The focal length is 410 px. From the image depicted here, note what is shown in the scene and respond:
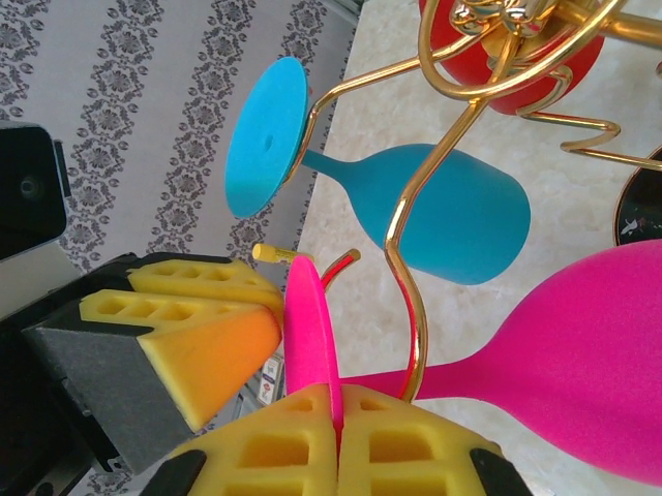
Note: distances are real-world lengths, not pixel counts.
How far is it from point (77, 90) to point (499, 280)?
62.4cm

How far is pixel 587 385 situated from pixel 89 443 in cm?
15.9

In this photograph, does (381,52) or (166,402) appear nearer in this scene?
(166,402)

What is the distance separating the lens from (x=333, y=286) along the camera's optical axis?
25.16 inches

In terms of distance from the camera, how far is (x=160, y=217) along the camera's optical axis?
0.68 metres

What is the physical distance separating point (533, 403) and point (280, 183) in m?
0.12

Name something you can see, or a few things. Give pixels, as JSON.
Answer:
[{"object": "blue glass", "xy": [445, 217]}]

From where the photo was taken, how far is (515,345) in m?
0.12

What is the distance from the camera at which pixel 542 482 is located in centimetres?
34.4

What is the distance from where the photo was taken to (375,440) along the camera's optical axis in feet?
0.23

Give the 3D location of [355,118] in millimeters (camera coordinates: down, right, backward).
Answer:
(-224, 40, -680)

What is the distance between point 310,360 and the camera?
11.4cm

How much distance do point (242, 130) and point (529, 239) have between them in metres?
0.31

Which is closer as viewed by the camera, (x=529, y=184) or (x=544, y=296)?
(x=544, y=296)

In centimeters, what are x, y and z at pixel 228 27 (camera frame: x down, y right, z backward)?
(-38.0, -17.4, -68.1)

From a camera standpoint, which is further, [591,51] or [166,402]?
[591,51]

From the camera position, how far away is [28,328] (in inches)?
4.95

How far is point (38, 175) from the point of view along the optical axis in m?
0.14
